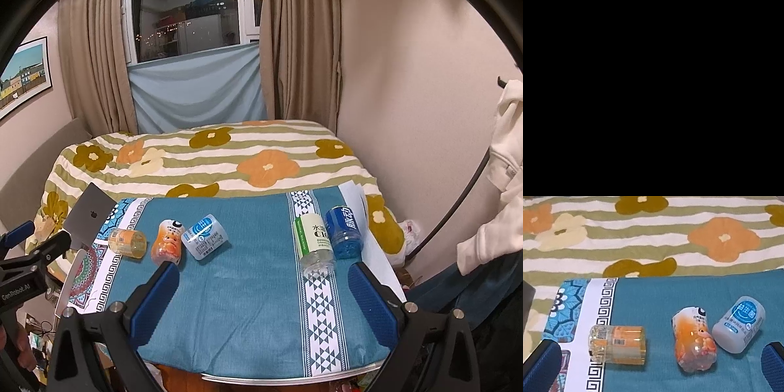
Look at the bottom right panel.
<question>Which is the more faraway one, the flowered striped blanket at 595,230 or the orange cup at 695,342?</question>
<answer>flowered striped blanket</answer>
<question>What's the length of the vector from the orange cup at 695,342 to the blue label at 744,312 in cm? Roughly is fine. Just the number.</question>
<answer>9</answer>
<question>How wide is the orange cup at 695,342, for grasping purposes in cm? Roughly is fine. Just the number.</question>
<answer>5</answer>
